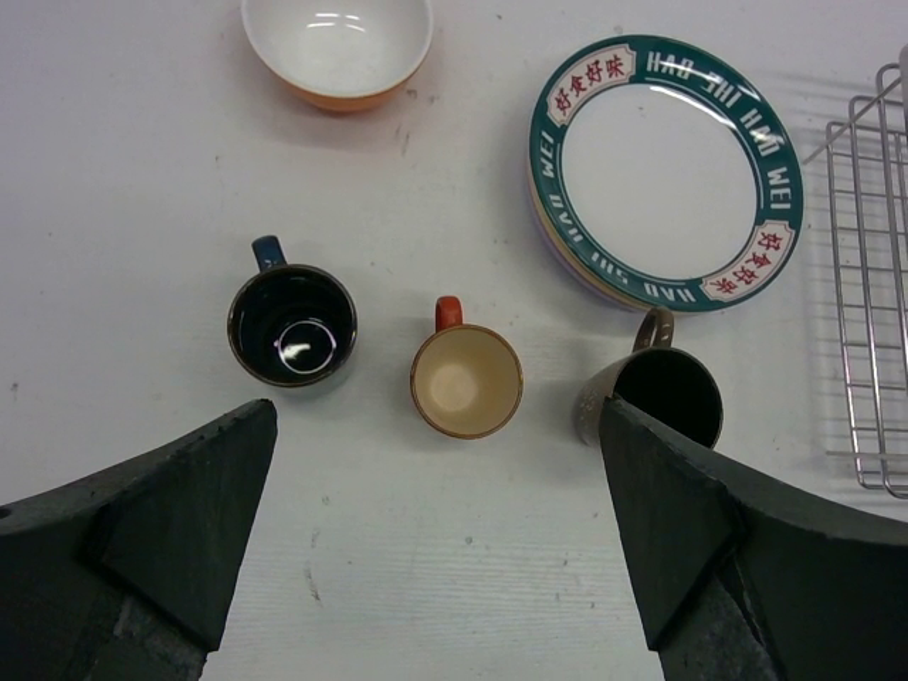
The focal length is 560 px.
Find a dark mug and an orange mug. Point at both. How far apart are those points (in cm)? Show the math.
Dark mug: pixel (291, 322), depth: about 34.0 cm
Orange mug: pixel (464, 375), depth: about 35.4 cm
Gap across the image: about 11.1 cm
Depth gap = 35.4 - 34.0 = 1.4 cm
Distance = sqrt(gap across the image^2 + depth gap^2) = sqrt(11.1^2 + 1.4^2) = 11.2 cm
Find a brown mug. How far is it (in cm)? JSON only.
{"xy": [660, 379], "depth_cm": 32.1}
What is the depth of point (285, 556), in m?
0.328
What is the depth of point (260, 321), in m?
0.306
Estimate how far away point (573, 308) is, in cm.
38.7
